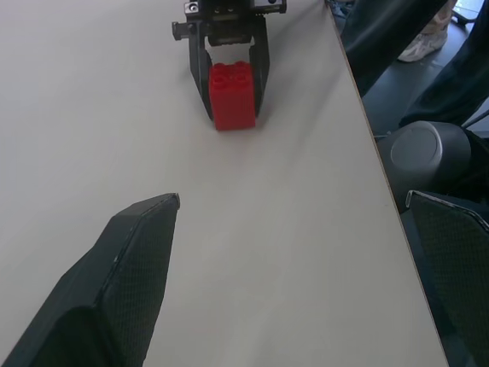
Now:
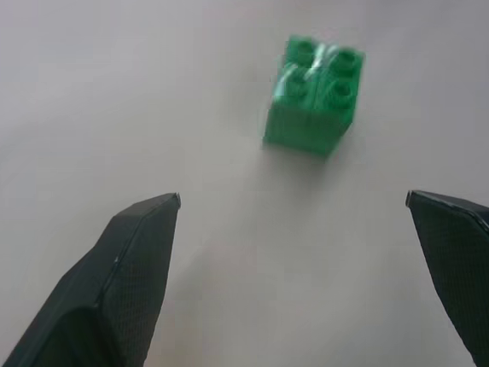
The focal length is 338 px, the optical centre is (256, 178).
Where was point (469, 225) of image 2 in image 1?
on the gripper
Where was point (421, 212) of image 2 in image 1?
on the gripper
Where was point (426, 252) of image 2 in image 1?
on the gripper
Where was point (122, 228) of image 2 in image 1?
on the gripper
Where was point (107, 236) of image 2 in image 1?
on the gripper
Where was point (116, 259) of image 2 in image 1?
on the gripper
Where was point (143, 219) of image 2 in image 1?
on the gripper
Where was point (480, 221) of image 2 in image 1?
on the gripper
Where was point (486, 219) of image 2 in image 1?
on the gripper
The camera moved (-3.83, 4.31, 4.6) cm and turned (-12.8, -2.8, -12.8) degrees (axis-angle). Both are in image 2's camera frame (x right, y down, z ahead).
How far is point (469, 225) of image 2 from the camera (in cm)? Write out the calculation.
Match in image 1: it moves with the camera, so can't triangulate
Estimated depth ≈ 7.4 cm
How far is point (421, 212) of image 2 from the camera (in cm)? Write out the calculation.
Match in image 1: it moves with the camera, so can't triangulate
Estimated depth ≈ 9.3 cm
